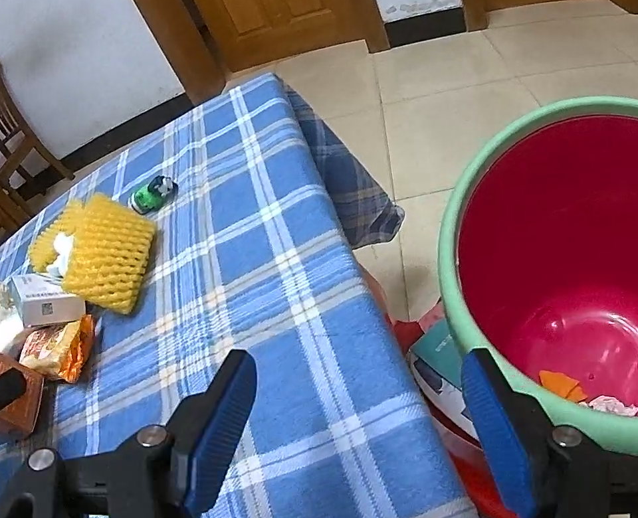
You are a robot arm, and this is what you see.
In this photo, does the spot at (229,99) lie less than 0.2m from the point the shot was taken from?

No

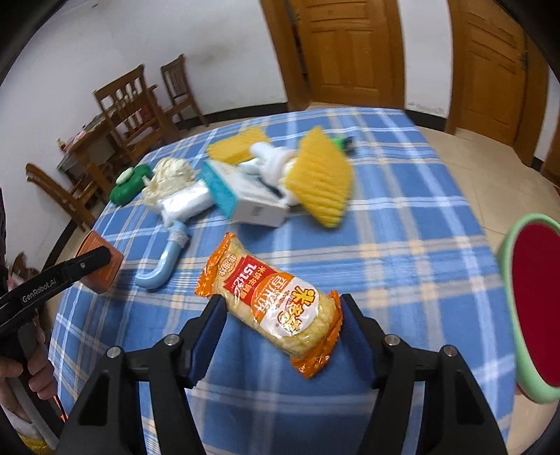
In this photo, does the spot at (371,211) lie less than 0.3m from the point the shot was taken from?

Yes

